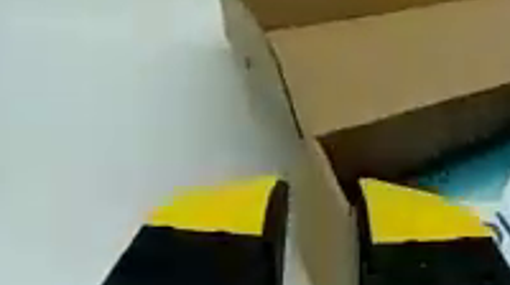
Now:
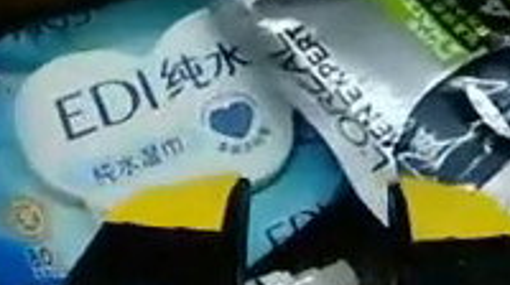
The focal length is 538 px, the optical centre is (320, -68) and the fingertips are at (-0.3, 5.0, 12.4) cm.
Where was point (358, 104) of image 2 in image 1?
out of view
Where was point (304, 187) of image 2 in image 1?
out of view
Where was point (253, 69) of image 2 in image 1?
out of view
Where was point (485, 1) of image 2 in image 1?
out of view
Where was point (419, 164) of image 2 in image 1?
out of view
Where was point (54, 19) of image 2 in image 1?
[422, 177]
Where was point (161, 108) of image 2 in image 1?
out of view
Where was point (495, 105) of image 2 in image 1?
out of view
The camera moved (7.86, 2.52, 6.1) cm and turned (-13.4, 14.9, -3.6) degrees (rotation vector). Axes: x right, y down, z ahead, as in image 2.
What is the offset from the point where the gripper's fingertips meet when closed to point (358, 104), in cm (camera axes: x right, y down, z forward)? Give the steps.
Match in image 1: out of view, so can't triangulate
Depth by eye ≈ 17.8 cm
Right of the camera ≈ 1.3 cm
Down from the camera ≈ 5.9 cm
Offset = (right, down, depth) − fingertips = (1.3, 5.9, 17.8) − (-0.3, 5.0, 12.4) = (1.6, 0.9, 5.4) cm
Would the fingertips close on that exact spot? no
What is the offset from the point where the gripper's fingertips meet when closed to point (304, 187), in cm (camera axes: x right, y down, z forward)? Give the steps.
Match in image 1: out of view, so can't triangulate
Depth by eye ≈ 17.1 cm
Right of the camera ≈ -0.5 cm
Down from the camera ≈ 8.8 cm
Offset = (right, down, depth) − fingertips = (-0.5, 8.8, 17.1) − (-0.3, 5.0, 12.4) = (-0.2, 3.8, 4.7) cm
Would the fingertips close on that exact spot? no
